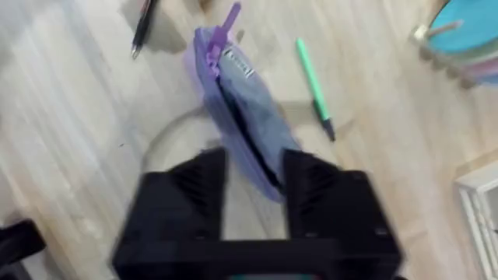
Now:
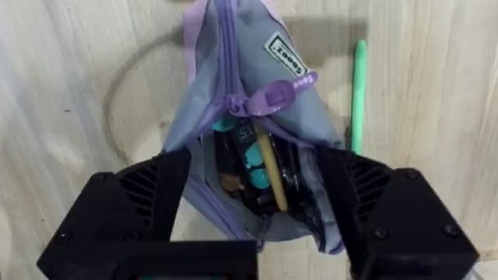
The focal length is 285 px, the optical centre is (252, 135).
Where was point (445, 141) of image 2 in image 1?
[385, 88]
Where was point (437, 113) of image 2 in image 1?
[370, 70]
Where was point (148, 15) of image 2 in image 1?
[161, 66]
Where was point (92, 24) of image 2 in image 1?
[128, 82]
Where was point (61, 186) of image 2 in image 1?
[125, 203]
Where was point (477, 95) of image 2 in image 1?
[391, 50]
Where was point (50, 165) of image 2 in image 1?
[116, 188]
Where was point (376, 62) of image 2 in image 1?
[313, 50]
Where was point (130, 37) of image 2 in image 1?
[153, 83]
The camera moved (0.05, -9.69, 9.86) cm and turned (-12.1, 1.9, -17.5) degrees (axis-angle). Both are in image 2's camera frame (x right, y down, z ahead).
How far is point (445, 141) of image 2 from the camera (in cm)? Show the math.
Same point in image 1: (385, 88)
Lens distortion: small
Without the rotation = (385, 88) rotated by (12.1, -1.9, 17.5) degrees = (397, 68)
Parallax in y = 68 - 141 = -73 px
Pixels from centre = 68 - 135 = -67 px
Depth = (focal length * move down - pixels from centre * move ahead) / parallax = (285 * (-9.69) - (-67) * 9.86) / (-73) = (-2761.65 - (-660.62)) / (-73) = -2101.03 / (-73) = 28.8 cm
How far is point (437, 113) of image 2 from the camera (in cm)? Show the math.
Same point in image 1: (370, 70)
Lens distortion: small
Without the rotation = (370, 70) rotated by (12.1, -1.9, 17.5) degrees = (390, 45)
Parallax in y = 45 - 113 = -68 px
Pixels from centre = 45 - 135 = -90 px
Depth = (focal length * move down - pixels from centre * move ahead) / parallax = (285 * (-9.69) - (-90) * 9.86) / (-68) = (-2761.65 - (-887.4)) / (-68) = -1874.25 / (-68) = 27.6 cm
